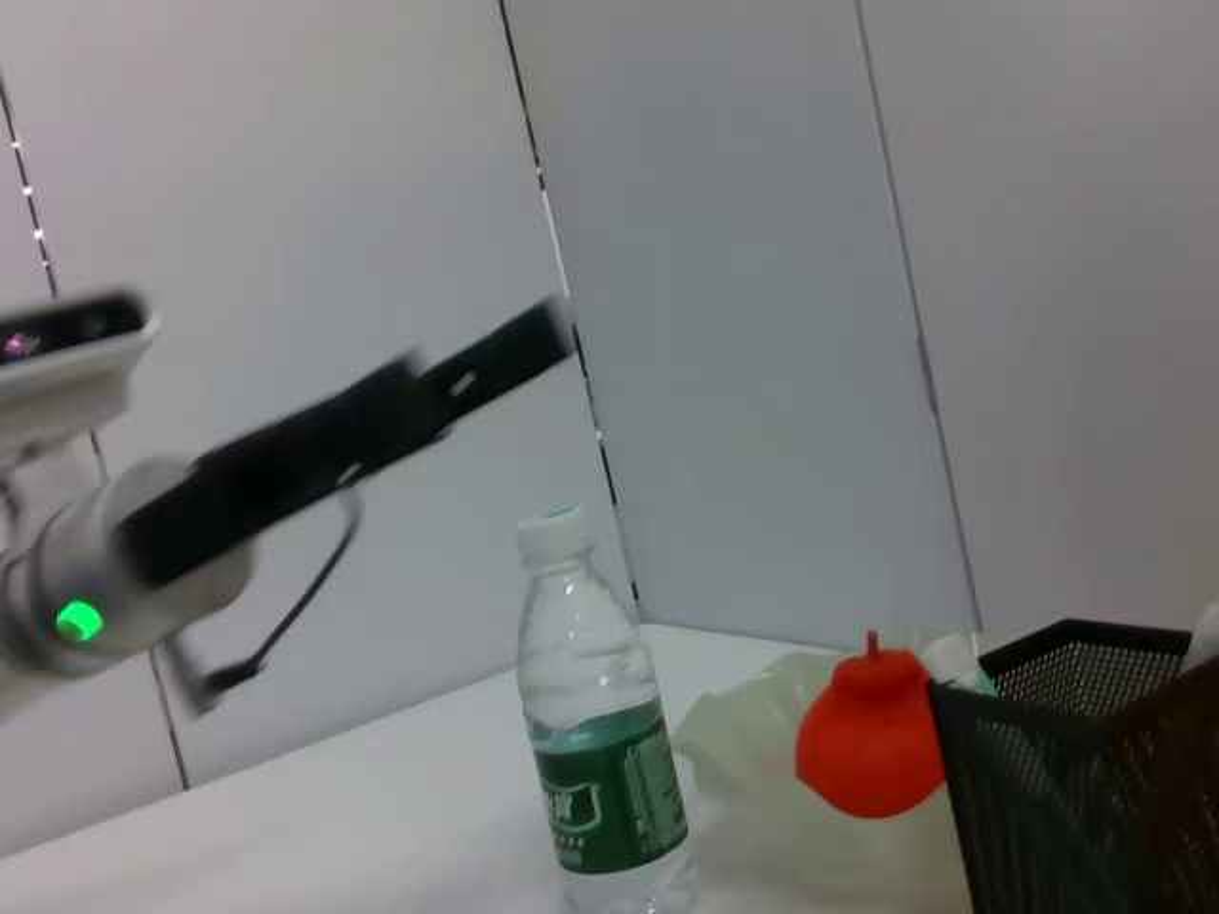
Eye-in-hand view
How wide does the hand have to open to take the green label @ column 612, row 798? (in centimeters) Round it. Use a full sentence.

The green label @ column 612, row 798 has a width of 6 cm.

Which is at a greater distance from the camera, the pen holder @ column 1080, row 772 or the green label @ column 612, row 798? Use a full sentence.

When the pen holder @ column 1080, row 772 and the green label @ column 612, row 798 are compared by camera distance, the farther is the green label.

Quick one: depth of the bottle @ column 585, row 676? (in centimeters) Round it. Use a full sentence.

The distance from the camera to the bottle @ column 585, row 676 is 49 cm.

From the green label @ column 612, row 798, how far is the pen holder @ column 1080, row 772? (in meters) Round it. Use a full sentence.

The distance separating the green label @ column 612, row 798 and the pen holder @ column 1080, row 772 is roughly 0.21 m.

